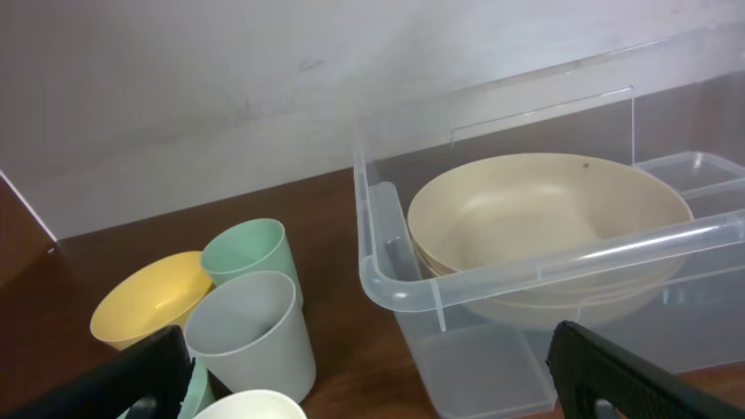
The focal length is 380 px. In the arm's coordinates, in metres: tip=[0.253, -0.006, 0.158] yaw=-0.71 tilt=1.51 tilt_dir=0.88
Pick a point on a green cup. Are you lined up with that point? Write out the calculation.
Green cup: pixel (249, 249)
Spot straight below the gripper: below the image
Offset right in the image: about -0.147 m
Offset up in the image: about 0.229 m
Image right, in the arm's axes = (cos(yaw), sin(yaw)) = (cos(-0.71), sin(-0.71)) = (0.758, -0.652)
Image up, in the arm's axes = (-sin(yaw), cos(yaw)) = (0.652, 0.758)
Move = offset right * image right + offset up * image up = -0.147 * (0.758, -0.652) + 0.229 * (0.652, 0.758) = (0.038, 0.269) m
Goal = tip + move = (0.253, -0.006) + (0.038, 0.269) = (0.291, 0.263) m
Length of the move = sqrt(0.038^2 + 0.269^2) = 0.272 m
Lined up (within 0.02 m)? 0.272 >= 0.02, so no
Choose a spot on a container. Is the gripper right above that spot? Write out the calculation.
Container: pixel (637, 106)
Spot straight below the gripper: below the image
Offset right in the image: about 0.262 m
Offset up in the image: about 0.328 m
Image right, in the arm's axes = (cos(yaw), sin(yaw)) = (cos(-0.71), sin(-0.71)) = (0.758, -0.652)
Image up, in the arm's axes = (-sin(yaw), cos(yaw)) = (0.652, 0.758)
Move = offset right * image right + offset up * image up = 0.262 * (0.758, -0.652) + 0.328 * (0.652, 0.758) = (0.412, 0.078) m
Goal = tip + move = (0.253, -0.006) + (0.412, 0.078) = (0.665, 0.072) m
Length of the move = sqrt(0.412^2 + 0.078^2) = 0.419 m
Lined up (within 0.02 m)? 0.419 >= 0.02, so no
